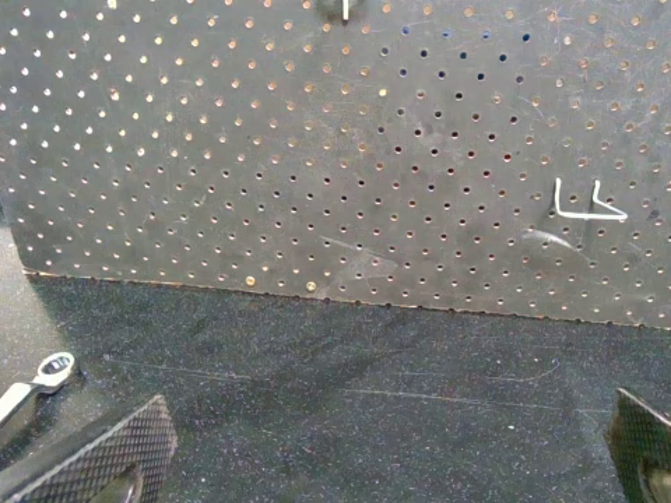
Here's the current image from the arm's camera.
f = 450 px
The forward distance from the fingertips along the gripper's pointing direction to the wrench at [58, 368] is 0.15 m.
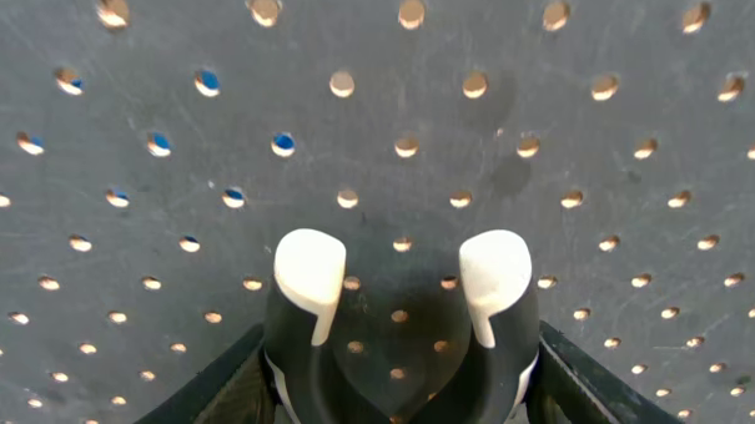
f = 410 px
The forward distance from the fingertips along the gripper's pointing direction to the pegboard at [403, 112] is 0.01 m.
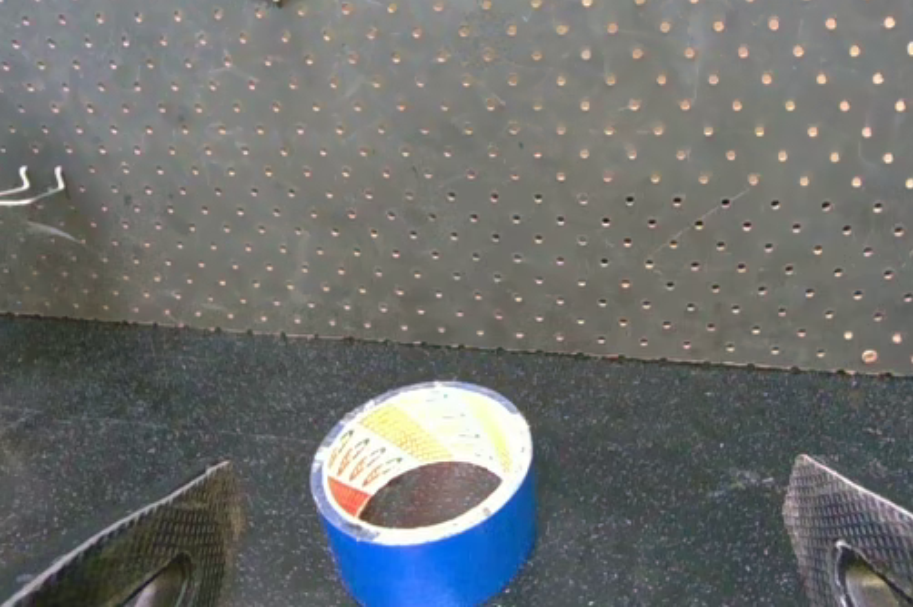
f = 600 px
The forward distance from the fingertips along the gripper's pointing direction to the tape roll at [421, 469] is 0.15 m.
